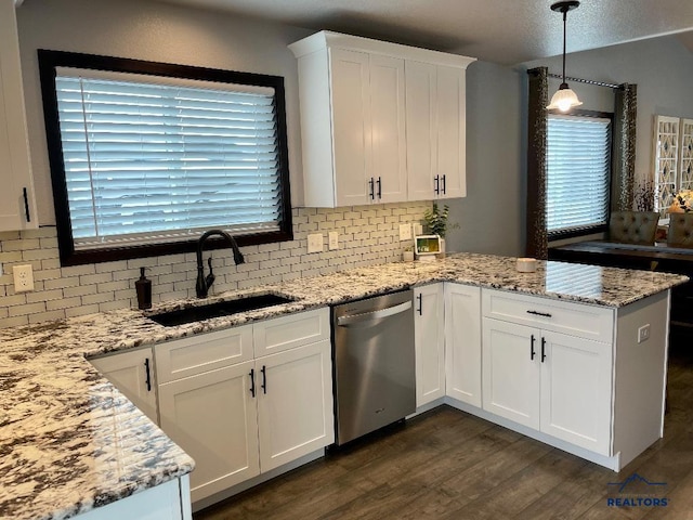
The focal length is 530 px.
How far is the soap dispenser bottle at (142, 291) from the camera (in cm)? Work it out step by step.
Endpoints: (143, 267), (143, 309)
Physical size ≈ 21.8 cm
Apparent size = 309 − 267 = 42 px
Distance = focal length × physical size / apparent size = 530 × 21.8 / 42 = 275.1 cm
